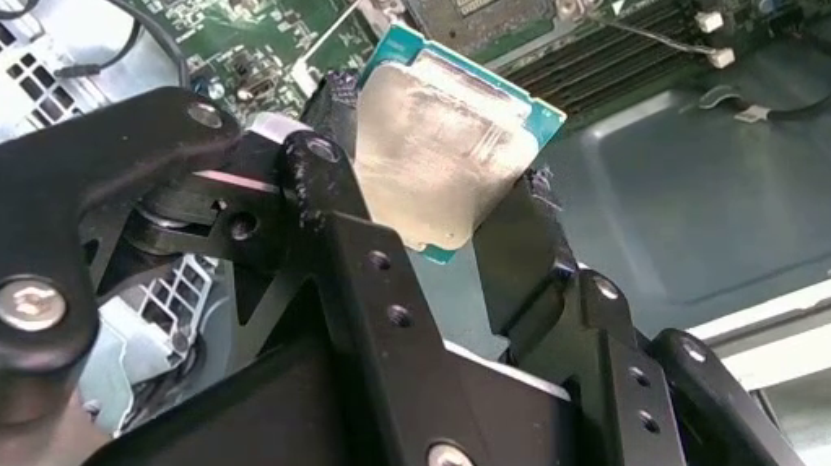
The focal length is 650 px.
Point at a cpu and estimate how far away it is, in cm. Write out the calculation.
Location: (439, 148)
Opposite edges: (356, 106), (507, 190)
Span in the image = sqrt((507 - 356)^2 + (190 - 106)^2) = 173 px
True span ≈ 4.1 cm
Depth = focal length * true span / span in the image = 650 * 4.1 / 173 = 15.4 cm
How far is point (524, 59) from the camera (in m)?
0.312
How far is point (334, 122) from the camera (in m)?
0.130
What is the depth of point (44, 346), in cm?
5.8
